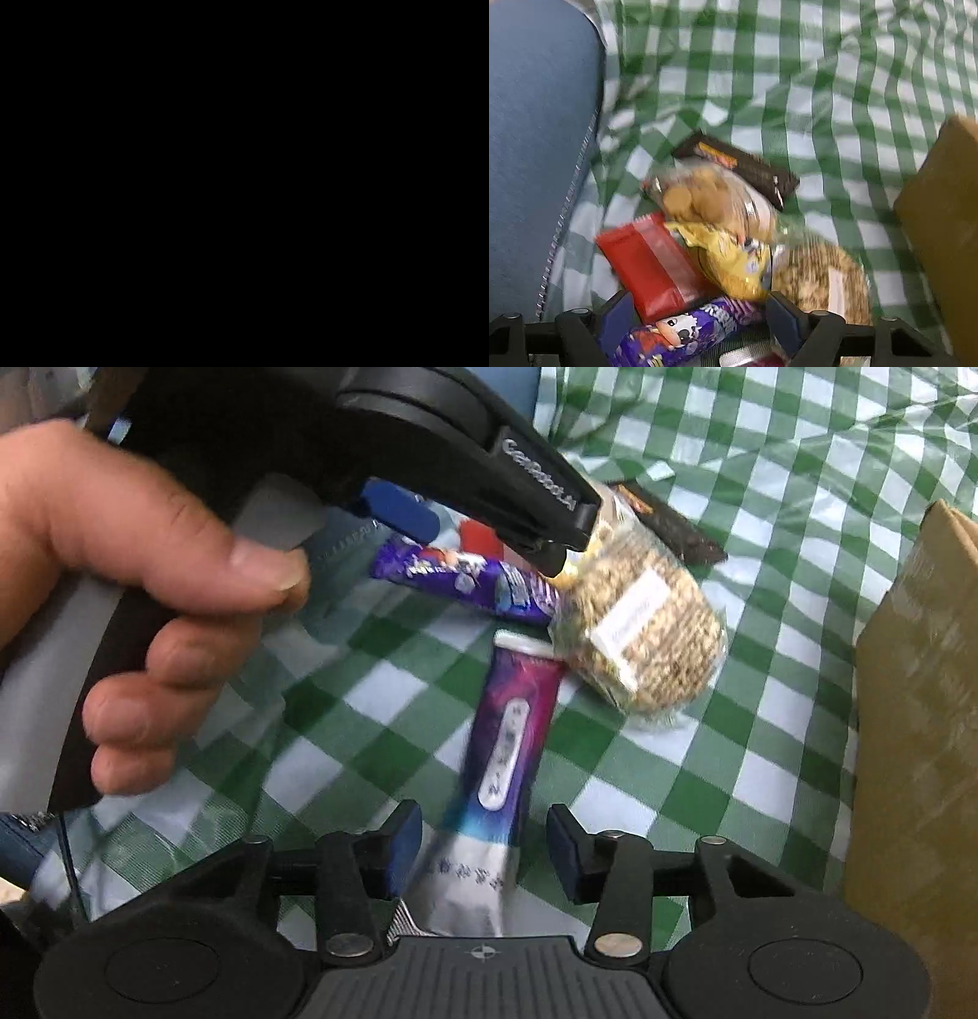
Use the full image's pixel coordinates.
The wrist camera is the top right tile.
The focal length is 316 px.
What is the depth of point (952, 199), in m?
0.216
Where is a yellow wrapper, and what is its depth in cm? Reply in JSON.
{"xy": [732, 259], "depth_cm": 16.9}
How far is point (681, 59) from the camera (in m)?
0.358
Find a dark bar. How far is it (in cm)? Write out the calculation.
Pixel: (744, 168)
Endpoints: (683, 140), (792, 195)
Size in pixels = √((792 - 683)² + (195 - 140)²) = 122 px
Actual size ≈ 11.9 cm
Depth = focal length · actual size / size in pixels = 316 · 11.9 / 122 = 30.8 cm
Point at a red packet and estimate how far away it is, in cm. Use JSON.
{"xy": [654, 266], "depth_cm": 20.9}
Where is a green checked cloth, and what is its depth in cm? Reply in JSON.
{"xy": [795, 43], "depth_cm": 36.0}
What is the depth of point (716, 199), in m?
0.221
